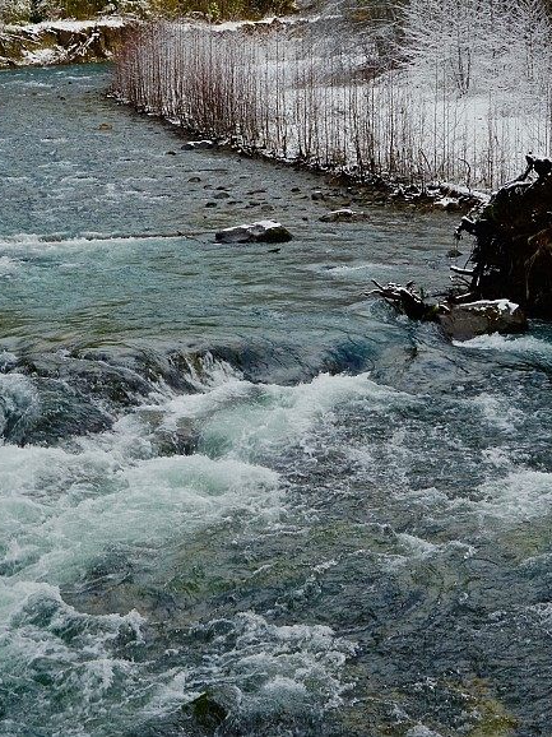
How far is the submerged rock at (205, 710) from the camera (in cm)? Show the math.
Opposite edges: (193, 698), (216, 731)
Actual size ≈ 18.6 cm
Apparent size = sqrt((216 - 193)^2 + (731 - 698)^2) = 40 px
Focal length ≈ 940 px
Depth = focal length * actual size / apparent size = 940 * 18.6 / 40 = 437.1 cm
